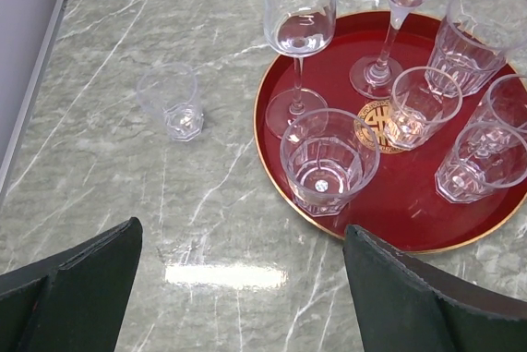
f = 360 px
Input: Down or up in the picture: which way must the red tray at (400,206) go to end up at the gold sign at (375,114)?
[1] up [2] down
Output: [1]
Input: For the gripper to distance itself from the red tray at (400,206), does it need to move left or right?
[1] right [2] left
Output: [2]
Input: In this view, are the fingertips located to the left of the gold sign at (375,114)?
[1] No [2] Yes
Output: [2]
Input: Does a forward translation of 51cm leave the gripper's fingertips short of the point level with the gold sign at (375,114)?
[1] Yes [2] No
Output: [2]
